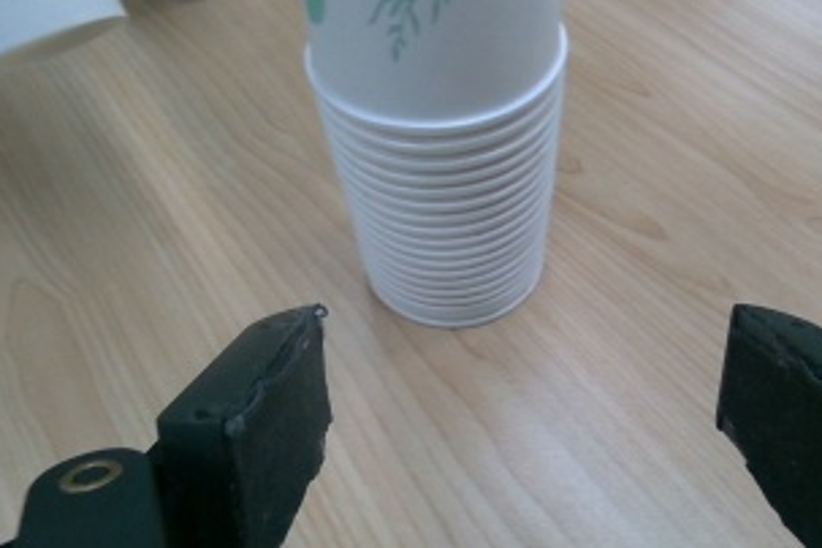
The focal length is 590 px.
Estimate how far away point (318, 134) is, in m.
0.284
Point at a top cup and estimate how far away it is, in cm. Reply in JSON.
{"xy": [427, 52], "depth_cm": 13.1}
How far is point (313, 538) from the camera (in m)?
0.184
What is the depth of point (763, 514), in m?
0.185
